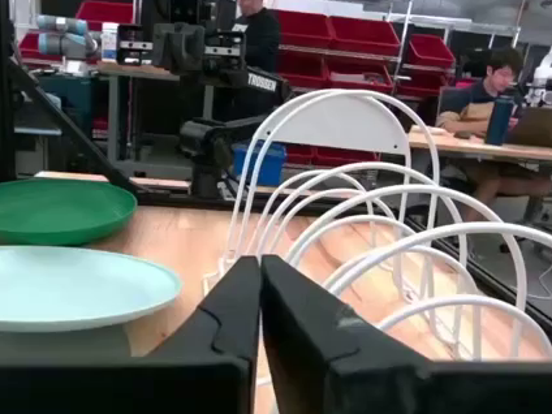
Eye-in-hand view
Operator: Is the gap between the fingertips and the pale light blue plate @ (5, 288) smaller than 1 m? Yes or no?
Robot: Yes.
